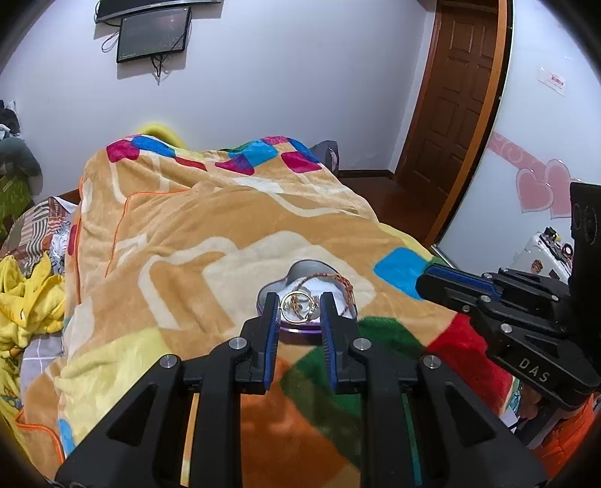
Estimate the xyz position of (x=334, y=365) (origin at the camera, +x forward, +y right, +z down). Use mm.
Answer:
(72, 12, 43)

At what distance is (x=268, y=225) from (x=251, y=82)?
4.160 ft

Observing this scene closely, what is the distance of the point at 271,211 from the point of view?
36.1 cm

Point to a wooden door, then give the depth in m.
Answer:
[458,97], 1.252 m

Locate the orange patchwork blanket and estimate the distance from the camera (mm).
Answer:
(210, 232), 306 mm

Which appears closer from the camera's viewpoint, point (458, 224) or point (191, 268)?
point (191, 268)

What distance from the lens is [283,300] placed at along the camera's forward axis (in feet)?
0.77

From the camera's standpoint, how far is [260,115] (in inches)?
52.00

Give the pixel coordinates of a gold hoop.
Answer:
[301, 309]

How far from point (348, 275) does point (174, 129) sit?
136.6 cm

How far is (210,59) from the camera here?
929mm

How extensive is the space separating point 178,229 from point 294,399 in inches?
10.69

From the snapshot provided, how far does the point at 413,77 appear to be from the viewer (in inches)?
60.36

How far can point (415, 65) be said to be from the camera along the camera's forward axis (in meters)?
1.44

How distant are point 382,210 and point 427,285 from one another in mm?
1678

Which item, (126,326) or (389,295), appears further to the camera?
(389,295)

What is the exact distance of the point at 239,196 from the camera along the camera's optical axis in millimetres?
365

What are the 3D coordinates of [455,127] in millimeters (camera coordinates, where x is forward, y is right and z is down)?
(1387, 1240, -926)

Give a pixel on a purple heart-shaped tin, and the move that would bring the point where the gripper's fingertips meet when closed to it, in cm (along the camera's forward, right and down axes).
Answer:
[301,270], offset (13.6, 0.0, -0.2)

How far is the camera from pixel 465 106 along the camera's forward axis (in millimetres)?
1225

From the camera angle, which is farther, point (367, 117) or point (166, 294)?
point (367, 117)
